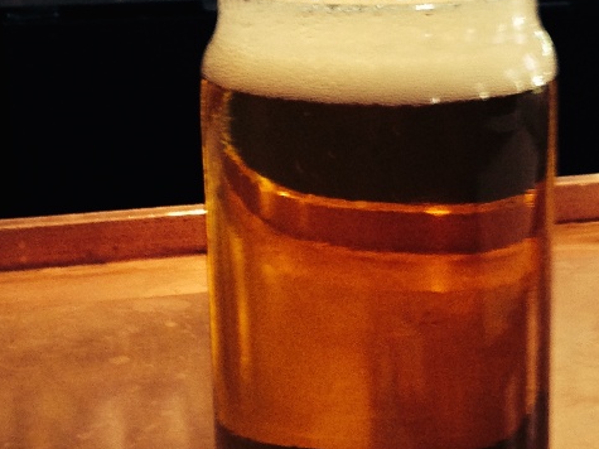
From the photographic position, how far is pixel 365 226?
39cm

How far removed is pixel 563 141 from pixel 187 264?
1420 millimetres

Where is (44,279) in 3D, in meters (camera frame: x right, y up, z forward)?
(-0.14, -0.03, 0.76)

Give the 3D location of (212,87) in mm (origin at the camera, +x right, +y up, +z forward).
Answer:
(-27, 42, 421)

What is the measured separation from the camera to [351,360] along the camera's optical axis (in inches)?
15.7

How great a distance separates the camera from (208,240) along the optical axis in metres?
0.44

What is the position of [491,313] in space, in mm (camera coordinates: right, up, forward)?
(57, -27, 405)

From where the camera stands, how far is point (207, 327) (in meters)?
0.64

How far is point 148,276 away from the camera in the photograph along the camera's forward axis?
75 centimetres

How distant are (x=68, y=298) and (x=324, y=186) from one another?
1.15 feet

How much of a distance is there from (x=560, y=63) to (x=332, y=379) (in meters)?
1.74

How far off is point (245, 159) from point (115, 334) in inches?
9.7

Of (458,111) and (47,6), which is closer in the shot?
(458,111)

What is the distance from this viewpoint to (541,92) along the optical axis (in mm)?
406

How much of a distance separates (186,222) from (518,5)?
1.35ft

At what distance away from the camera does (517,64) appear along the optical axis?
1.31ft

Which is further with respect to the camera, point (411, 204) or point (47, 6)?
point (47, 6)

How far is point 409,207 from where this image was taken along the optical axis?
1.29 feet

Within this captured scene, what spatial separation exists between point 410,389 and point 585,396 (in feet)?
0.60

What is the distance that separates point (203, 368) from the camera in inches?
23.4
